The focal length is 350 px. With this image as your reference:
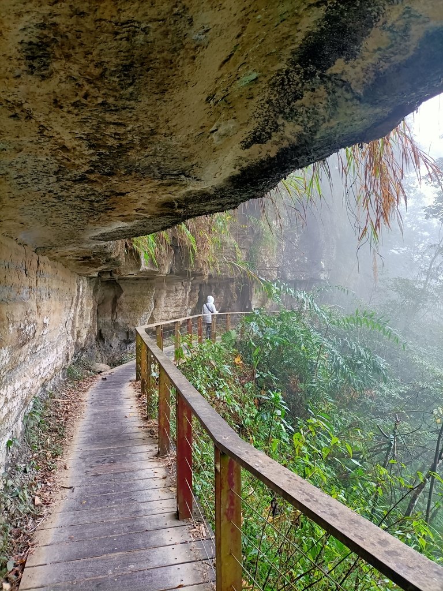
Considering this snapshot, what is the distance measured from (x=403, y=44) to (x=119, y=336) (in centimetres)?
934

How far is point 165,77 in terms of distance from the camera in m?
1.01

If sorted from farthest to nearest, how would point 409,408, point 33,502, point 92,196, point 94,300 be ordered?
point 409,408 → point 94,300 → point 33,502 → point 92,196

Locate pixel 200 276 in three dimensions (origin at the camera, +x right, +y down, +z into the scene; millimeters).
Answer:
(-733, -653, 12320)

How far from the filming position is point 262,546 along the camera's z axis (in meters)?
2.63

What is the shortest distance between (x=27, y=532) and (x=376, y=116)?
3.16 m

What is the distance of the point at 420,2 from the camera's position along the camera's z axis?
0.82 metres

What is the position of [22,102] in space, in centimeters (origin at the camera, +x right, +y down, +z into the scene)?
(-60, -58, 106)

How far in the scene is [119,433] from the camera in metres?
4.12

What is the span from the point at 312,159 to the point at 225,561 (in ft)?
5.83

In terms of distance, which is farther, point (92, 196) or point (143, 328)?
point (143, 328)

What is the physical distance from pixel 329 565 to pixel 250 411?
284cm

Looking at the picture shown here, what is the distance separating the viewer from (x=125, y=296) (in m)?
9.34

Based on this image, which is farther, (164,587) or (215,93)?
(164,587)

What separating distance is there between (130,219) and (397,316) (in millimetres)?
21526

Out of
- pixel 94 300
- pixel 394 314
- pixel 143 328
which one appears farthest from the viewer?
pixel 394 314

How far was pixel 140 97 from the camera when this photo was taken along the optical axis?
1079mm

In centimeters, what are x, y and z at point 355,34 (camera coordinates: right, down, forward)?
(35, -68, 93)

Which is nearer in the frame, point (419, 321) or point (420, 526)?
point (420, 526)

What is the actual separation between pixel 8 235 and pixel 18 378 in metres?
1.35

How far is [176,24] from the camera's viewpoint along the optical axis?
0.84 m

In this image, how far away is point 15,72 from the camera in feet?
3.09

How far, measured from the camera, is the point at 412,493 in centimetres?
615
